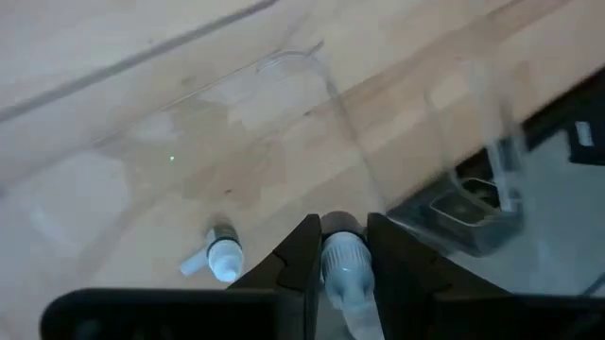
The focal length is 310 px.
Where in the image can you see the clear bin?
[312,124]

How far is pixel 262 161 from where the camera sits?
0.637 feet

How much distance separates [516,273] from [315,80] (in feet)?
0.894

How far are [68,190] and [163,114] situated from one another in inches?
2.51

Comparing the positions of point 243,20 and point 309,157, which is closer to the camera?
point 243,20

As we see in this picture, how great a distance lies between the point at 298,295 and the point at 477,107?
0.252 meters

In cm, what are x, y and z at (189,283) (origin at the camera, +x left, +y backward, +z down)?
(7.3, -19.2, 7.0)

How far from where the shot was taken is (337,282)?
8.3 centimetres

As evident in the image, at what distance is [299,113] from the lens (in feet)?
0.645

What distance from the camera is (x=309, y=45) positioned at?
0.631 ft

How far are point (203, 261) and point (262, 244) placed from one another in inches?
1.50

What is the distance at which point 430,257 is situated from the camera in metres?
0.070

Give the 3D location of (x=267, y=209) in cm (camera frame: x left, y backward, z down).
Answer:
(2.4, -20.0, 2.3)

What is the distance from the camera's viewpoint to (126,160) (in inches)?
6.64

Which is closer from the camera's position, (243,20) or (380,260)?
(380,260)

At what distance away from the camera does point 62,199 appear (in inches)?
6.39

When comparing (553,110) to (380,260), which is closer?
(380,260)

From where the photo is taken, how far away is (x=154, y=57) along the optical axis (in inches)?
6.52
